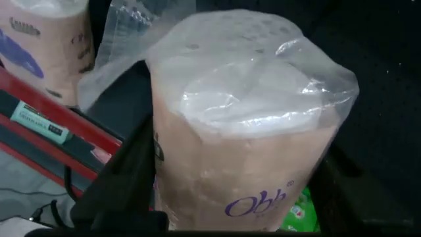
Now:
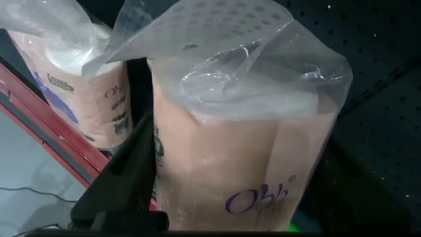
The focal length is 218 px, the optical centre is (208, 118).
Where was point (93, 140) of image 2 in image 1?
[60, 96]
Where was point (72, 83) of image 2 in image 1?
[38, 25]
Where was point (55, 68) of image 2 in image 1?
[18, 9]
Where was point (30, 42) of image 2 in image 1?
out of view
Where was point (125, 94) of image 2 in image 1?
[90, 43]
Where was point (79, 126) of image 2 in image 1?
[45, 81]
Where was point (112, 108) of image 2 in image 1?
[79, 58]
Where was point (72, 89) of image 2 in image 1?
[39, 33]
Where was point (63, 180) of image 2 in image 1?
[18, 173]
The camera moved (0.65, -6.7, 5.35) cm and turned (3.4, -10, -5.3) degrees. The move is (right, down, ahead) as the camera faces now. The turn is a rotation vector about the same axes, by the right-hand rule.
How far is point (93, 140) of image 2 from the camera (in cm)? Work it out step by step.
In image 1: (60, 96)
Lens distortion: small
Corrected for the turn = (60, 96) rotated by (-3.4, 10, 5.3) degrees = (112, 100)
Parallax in y = 100 - 140 = -40 px
Pixels from centre = 100 - 118 = -18 px
Depth = (focal length * move down - pixels from centre * move ahead) / parallax = (218 * (-6.7) - (-18) * 5.35) / (-40) = (-1460.6 - (-96.3)) / (-40) = -1364.3 / (-40) = 34.1 cm
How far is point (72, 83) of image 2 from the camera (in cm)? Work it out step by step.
In image 1: (38, 25)
Lens distortion: small
Corrected for the turn = (38, 25) rotated by (-3.4, 10, 5.3) degrees = (102, 37)
Parallax in y = 37 - 83 = -46 px
Pixels from centre = 37 - 118 = -81 px
Depth = (focal length * move down - pixels from centre * move ahead) / parallax = (218 * (-6.7) - (-81) * 5.35) / (-46) = (-1460.6 - (-433.35)) / (-46) = -1027.25 / (-46) = 22.3 cm
